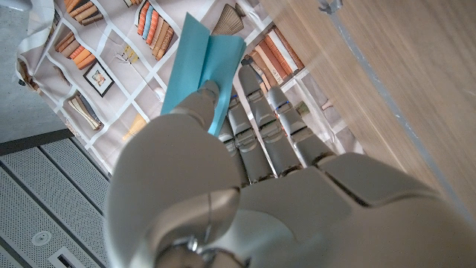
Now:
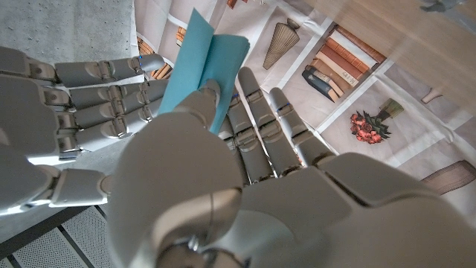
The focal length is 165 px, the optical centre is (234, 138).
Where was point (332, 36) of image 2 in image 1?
[269, 34]
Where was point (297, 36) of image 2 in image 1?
[241, 24]
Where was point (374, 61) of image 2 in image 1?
[296, 66]
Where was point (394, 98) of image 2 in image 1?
[305, 101]
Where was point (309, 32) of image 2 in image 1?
[253, 24]
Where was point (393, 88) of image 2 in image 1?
[305, 93]
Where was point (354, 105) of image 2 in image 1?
hidden
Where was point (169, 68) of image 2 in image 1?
[96, 10]
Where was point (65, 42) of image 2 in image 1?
out of view
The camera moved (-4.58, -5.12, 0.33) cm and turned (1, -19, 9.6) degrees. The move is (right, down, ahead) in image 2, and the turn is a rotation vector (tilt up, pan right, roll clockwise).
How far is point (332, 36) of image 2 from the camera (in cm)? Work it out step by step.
Match in image 1: (269, 34)
Lens distortion: small, but non-square pixels can throw off triangulation
Depth: about 42.8 cm
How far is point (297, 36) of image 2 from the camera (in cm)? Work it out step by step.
Match in image 1: (241, 24)
Lens distortion: small, but non-square pixels can throw off triangulation
Depth: about 46.3 cm
